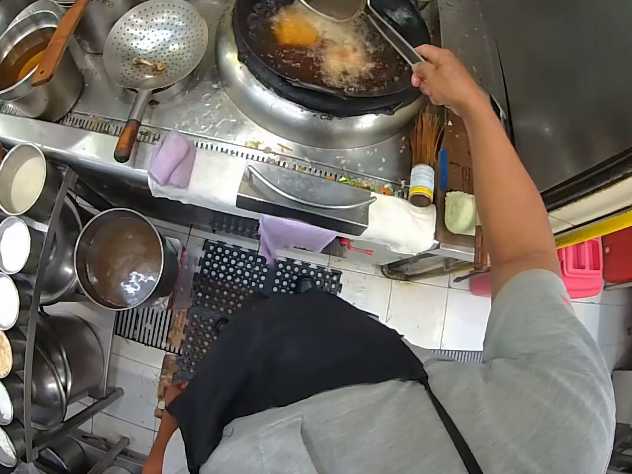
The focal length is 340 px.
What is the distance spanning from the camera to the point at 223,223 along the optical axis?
1.351m

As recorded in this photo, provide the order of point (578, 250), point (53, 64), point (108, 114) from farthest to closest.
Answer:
point (578, 250)
point (108, 114)
point (53, 64)

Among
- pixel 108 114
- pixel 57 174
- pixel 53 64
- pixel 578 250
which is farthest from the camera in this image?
pixel 578 250

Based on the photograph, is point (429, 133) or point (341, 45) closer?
point (341, 45)

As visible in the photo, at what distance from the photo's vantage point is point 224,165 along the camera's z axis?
625 mm

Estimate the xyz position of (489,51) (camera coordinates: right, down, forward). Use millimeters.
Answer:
(549, -564, 832)

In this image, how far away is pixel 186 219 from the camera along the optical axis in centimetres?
128.6

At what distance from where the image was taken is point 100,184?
0.767 meters

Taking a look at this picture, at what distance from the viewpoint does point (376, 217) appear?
0.660 metres

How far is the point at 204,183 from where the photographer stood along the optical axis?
2.000 ft

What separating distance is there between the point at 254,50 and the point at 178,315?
1.074 metres

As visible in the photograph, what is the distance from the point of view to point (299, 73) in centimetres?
59.8

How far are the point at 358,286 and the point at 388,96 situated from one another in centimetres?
92.8

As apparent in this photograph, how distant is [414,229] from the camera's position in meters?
0.671

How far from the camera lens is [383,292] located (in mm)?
1448

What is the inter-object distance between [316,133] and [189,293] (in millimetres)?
915

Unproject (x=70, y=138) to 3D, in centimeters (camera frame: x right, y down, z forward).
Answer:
(-54.2, -20.2, 57.4)

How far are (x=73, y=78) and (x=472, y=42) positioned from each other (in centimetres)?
112.6

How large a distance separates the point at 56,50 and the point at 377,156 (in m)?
0.689

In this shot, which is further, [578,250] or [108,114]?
[578,250]

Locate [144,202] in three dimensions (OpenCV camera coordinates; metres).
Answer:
(-0.643, -0.118, 1.141)

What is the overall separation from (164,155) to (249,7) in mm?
366

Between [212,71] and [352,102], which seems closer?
[352,102]
